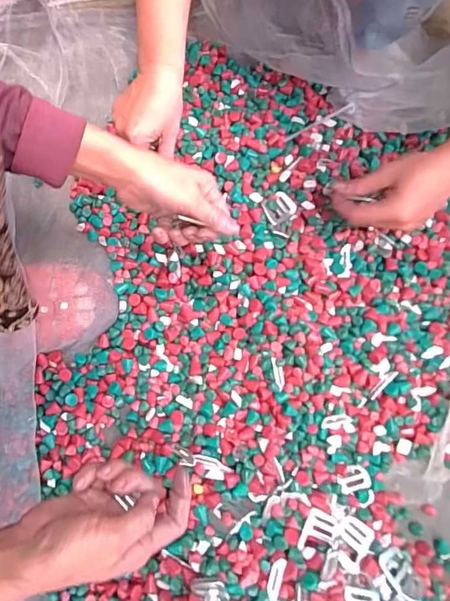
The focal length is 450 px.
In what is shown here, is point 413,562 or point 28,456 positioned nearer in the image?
point 28,456

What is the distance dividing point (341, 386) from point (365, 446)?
0.064 metres

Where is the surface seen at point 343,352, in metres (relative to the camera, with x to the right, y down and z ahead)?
(0.119, 0.053, 0.551)

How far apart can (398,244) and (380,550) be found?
1.094 ft

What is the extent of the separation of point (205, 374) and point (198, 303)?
0.081 metres

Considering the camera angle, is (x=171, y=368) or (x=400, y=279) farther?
(x=400, y=279)

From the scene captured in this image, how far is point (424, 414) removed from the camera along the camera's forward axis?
56.4 cm

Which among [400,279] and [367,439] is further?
[400,279]

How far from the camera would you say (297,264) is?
545 mm

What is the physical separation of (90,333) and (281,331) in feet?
0.695

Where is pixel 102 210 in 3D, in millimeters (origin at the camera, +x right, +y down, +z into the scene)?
(-159, -115, 538)

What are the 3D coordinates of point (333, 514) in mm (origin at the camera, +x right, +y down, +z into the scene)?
(96, 209, 502)

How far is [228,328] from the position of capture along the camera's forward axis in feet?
1.739

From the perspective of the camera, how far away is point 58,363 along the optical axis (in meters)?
0.489

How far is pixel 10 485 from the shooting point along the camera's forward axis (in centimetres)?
44.6

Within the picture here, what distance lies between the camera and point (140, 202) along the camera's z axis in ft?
1.340

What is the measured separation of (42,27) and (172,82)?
0.966 feet

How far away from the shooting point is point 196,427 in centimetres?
49.3

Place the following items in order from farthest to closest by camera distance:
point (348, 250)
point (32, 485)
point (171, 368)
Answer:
point (348, 250) > point (171, 368) > point (32, 485)

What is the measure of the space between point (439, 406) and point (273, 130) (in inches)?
14.65

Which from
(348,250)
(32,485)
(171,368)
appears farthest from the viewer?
(348,250)

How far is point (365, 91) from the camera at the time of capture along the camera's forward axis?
1.956ft

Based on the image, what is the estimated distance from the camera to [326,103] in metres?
0.640
